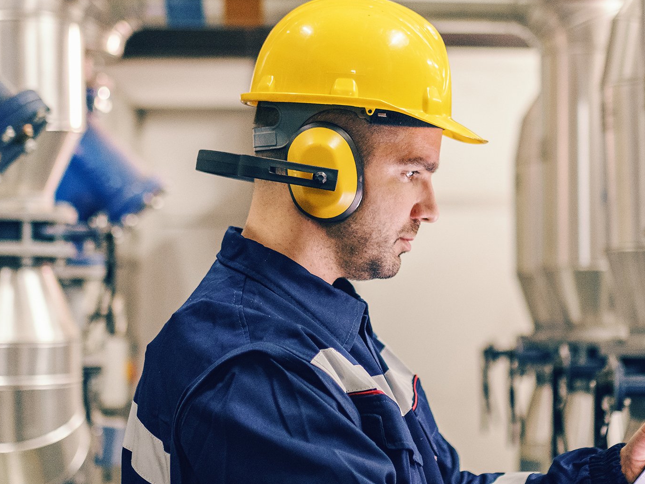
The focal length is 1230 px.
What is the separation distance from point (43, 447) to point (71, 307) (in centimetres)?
119

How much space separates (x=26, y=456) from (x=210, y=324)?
2.12m

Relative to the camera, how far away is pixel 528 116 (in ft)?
17.1

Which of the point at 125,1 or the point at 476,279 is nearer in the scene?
the point at 125,1

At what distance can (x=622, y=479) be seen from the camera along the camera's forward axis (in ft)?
5.15

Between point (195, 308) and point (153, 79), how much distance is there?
240 inches

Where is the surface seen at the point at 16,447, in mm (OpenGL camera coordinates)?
(-825, -555, -3326)

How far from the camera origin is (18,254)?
11.3ft

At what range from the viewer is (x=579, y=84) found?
4.44 meters

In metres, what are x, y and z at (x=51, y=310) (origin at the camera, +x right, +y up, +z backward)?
(-0.75, -0.19, -3.45)

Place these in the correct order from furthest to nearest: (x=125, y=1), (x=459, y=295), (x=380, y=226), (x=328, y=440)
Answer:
(x=459, y=295), (x=125, y=1), (x=380, y=226), (x=328, y=440)

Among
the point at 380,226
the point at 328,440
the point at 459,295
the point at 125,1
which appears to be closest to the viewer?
the point at 328,440

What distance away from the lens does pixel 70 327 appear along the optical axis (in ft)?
11.5

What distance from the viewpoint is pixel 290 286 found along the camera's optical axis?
148 cm

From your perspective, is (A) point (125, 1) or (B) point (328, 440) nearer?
(B) point (328, 440)

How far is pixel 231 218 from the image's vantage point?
24.3ft

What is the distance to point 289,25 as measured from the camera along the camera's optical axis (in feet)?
5.13

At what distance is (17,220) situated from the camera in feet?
11.4

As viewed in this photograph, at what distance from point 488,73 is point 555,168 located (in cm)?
282

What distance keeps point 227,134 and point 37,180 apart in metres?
3.96

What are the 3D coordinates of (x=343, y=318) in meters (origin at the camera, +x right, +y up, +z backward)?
(0.03, -0.09, -1.50)

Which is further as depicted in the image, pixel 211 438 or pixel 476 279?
pixel 476 279

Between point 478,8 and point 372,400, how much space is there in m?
3.48
